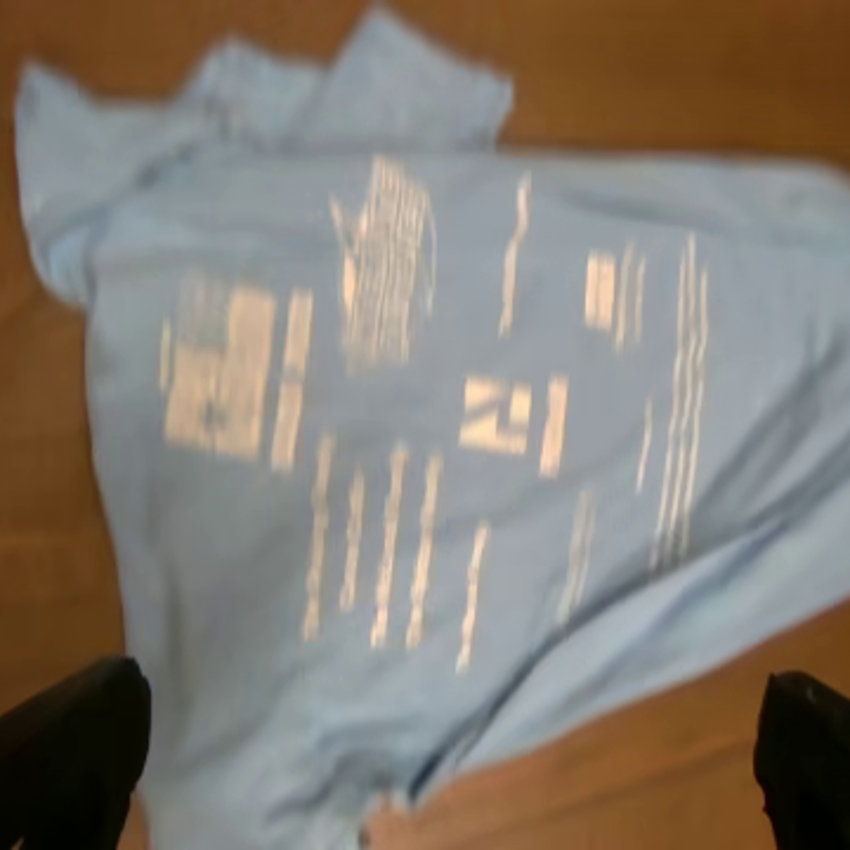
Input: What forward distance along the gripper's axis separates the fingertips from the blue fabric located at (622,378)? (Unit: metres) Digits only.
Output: 0.370
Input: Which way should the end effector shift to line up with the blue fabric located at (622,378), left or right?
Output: right
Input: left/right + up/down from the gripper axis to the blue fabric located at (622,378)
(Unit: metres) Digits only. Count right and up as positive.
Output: (0.102, -0.111)
